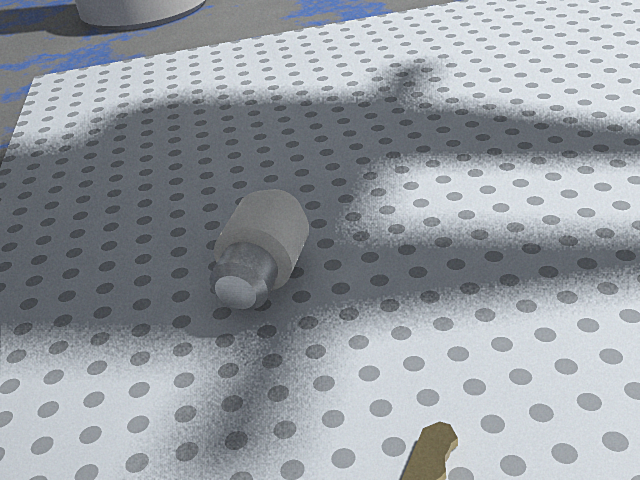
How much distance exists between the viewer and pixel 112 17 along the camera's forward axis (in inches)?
16.26

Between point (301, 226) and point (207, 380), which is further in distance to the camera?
point (301, 226)

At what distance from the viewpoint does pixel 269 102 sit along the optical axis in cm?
31.0

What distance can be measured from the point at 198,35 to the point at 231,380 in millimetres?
268

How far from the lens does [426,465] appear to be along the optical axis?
14.9cm

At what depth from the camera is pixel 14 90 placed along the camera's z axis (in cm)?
36.3

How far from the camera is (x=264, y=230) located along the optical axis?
0.633ft

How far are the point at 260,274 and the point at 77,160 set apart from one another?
0.135 metres

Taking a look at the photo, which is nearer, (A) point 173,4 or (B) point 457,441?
(B) point 457,441

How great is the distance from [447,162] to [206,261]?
0.092 m

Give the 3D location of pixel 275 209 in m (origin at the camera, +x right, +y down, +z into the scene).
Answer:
(-0.012, -0.009, 0.201)

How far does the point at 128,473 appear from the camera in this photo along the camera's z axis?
0.160m

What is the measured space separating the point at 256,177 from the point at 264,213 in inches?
2.50

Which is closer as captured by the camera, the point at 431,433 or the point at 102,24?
the point at 431,433

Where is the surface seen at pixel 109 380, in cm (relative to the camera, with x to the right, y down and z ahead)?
(-5.4, 3.6, 18.4)

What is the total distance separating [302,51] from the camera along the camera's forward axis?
0.354 meters

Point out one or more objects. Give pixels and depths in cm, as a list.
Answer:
- plug (258, 248): 19.2 cm

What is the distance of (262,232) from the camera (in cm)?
19.3
